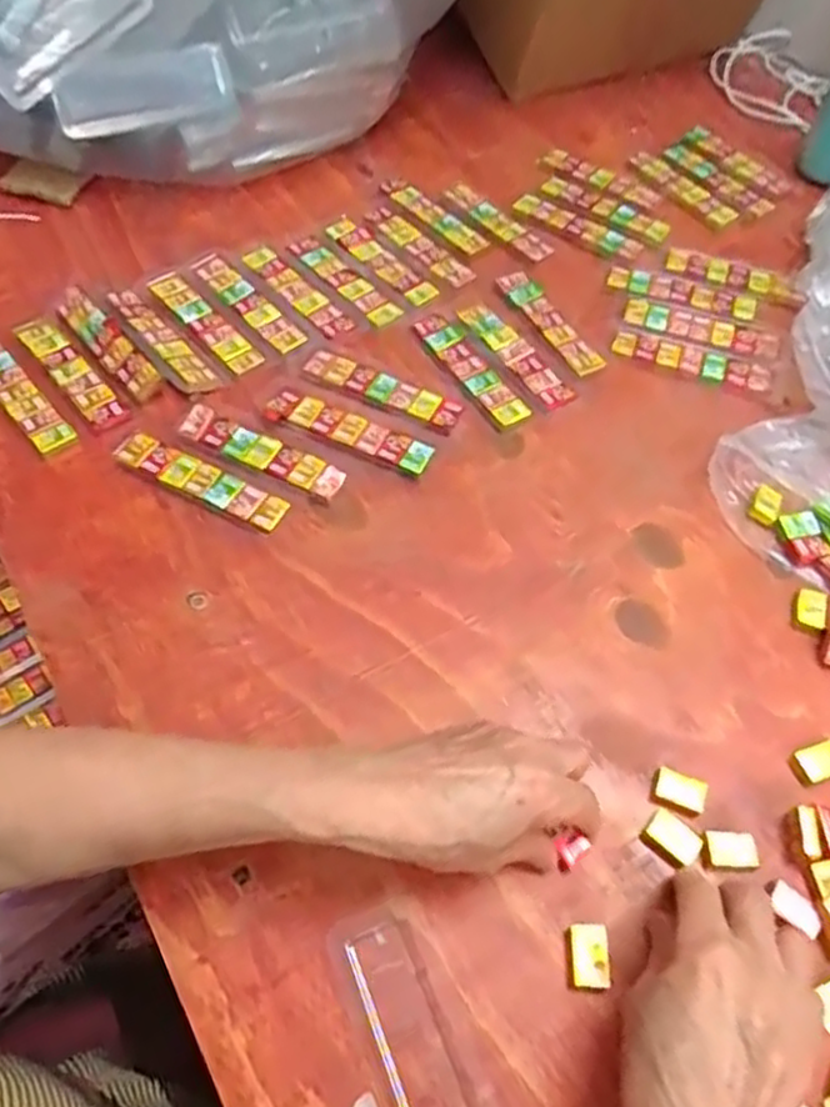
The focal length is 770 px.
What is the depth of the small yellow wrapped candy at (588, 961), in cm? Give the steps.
Edges: (587, 923), (591, 991)
True size ≈ 3.2 cm
Size in the image = √((591 - 587)² + (991 - 923)²) = 68 px
Depth = focal length · true size / size in the image = 770 · 3.2 / 68 = 36.2 cm
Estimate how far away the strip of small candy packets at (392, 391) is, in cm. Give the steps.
Edges: (308, 359), (457, 420)
True size ≈ 11.5 cm
Size in the image = √((457 - 308)² + (420 - 359)²) = 161 px
Depth = focal length · true size / size in the image = 770 · 11.5 / 161 = 55.0 cm
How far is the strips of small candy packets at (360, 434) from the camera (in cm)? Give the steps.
Edges: (270, 399), (429, 463)
True size ≈ 11.7 cm
Size in the image = √((429 - 270)² + (463 - 399)²) = 171 px
Depth = focal length · true size / size in the image = 770 · 11.7 / 171 = 52.7 cm
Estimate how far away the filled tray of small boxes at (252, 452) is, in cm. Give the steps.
Edges: (183, 417), (339, 489)
True size ≈ 11.5 cm
Size in the image = √((339 - 183)² + (489 - 417)²) = 172 px
Depth = focal length · true size / size in the image = 770 · 11.5 / 172 = 51.5 cm
